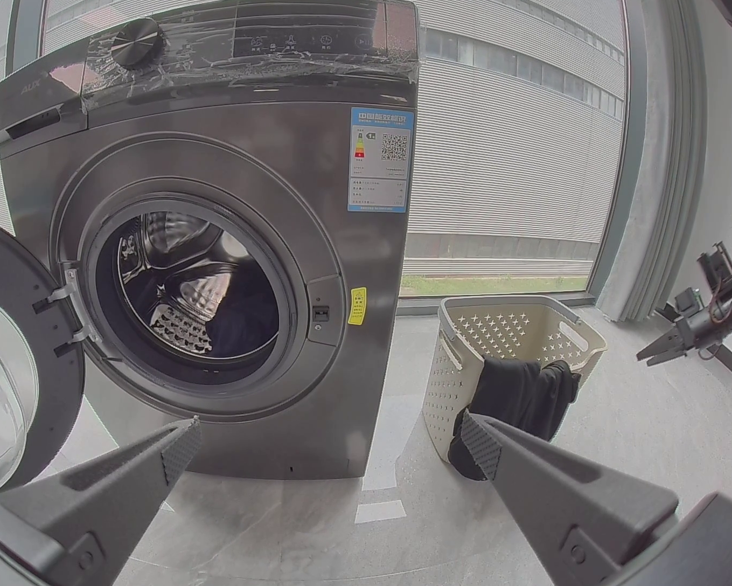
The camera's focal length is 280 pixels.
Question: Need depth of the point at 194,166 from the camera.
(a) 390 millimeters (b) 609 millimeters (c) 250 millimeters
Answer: c

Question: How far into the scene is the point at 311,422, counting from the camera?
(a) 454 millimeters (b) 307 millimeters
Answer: a

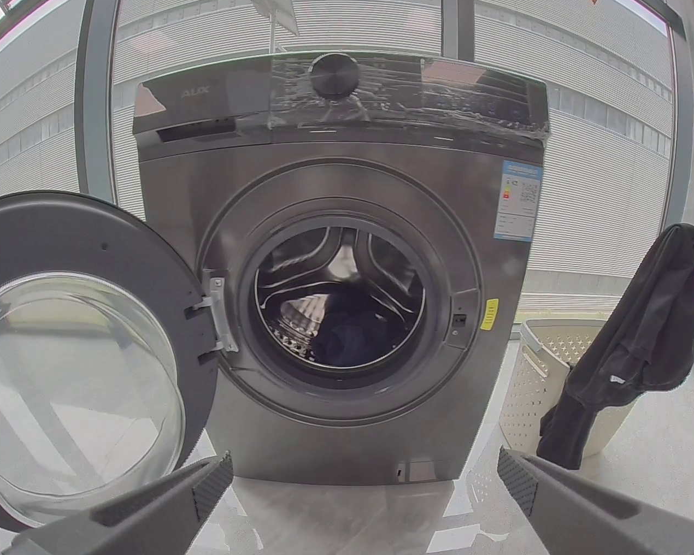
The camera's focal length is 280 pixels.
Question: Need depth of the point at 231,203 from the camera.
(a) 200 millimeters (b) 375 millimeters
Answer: b

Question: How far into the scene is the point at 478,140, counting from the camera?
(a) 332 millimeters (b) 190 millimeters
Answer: a

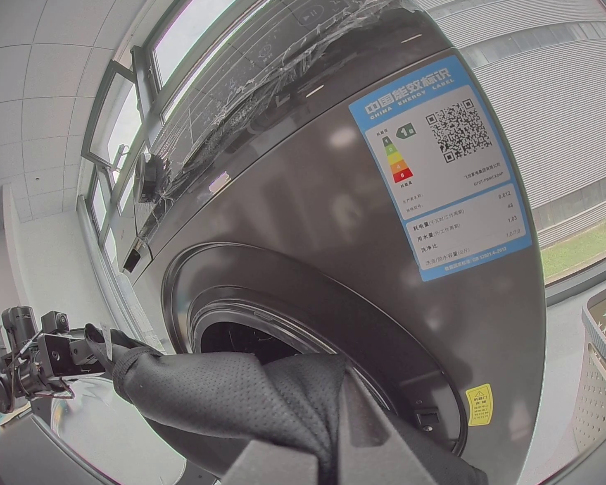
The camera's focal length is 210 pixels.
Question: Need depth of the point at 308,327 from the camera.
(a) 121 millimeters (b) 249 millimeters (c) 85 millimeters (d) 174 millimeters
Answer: d

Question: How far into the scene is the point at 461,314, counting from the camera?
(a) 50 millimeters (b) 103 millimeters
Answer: b

